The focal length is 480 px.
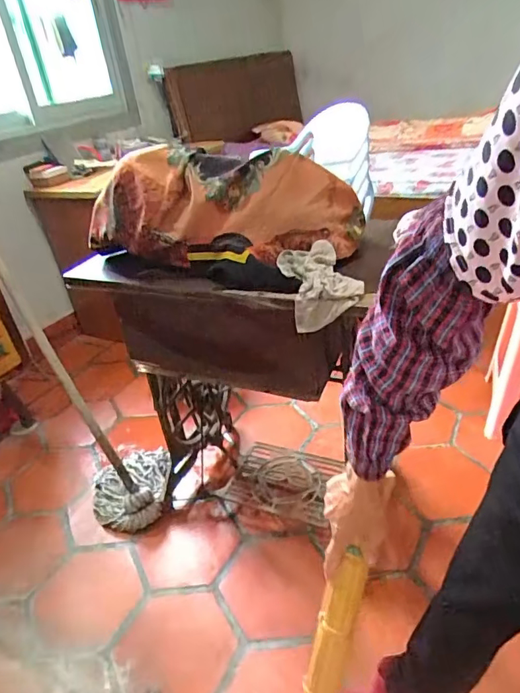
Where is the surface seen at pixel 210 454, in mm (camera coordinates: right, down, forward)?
(-153, 336, 1484)

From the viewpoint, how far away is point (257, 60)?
7.286 ft

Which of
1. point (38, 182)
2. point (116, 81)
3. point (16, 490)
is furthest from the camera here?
point (116, 81)

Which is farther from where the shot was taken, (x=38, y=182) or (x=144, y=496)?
(x=38, y=182)

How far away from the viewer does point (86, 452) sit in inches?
60.83

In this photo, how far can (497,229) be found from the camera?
270 mm

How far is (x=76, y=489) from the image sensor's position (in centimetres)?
153.5

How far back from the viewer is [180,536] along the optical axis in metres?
1.214

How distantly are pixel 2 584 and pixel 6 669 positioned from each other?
0.243m

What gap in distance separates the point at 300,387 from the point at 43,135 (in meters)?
1.429

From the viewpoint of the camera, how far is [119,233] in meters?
0.892

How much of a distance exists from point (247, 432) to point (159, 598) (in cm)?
62.8

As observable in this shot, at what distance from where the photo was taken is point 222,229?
864mm

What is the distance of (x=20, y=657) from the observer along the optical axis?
1.027 m

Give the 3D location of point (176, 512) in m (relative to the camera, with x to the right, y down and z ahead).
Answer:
(-0.225, 0.451, 1.295)

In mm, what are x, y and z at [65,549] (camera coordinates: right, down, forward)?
(-521, 544, 1282)

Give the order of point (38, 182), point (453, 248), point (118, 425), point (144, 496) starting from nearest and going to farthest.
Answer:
1. point (453, 248)
2. point (144, 496)
3. point (118, 425)
4. point (38, 182)

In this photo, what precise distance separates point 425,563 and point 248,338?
26.41 inches

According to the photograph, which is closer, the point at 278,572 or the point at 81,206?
the point at 278,572

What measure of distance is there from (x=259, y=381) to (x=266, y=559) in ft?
1.539

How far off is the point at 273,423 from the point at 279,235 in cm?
92.5

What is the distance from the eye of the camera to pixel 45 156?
182.7 centimetres

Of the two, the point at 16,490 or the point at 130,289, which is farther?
the point at 16,490
